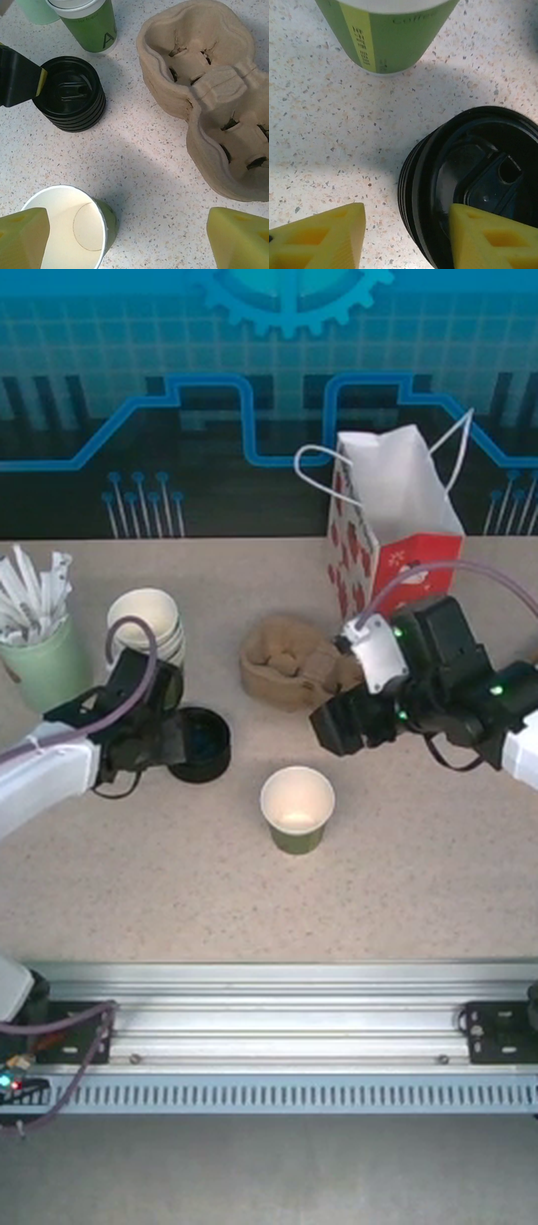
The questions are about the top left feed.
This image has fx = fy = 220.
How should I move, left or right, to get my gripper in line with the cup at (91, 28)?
From what I can see, left.
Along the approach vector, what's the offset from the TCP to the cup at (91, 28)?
270 millimeters from the fingertips.
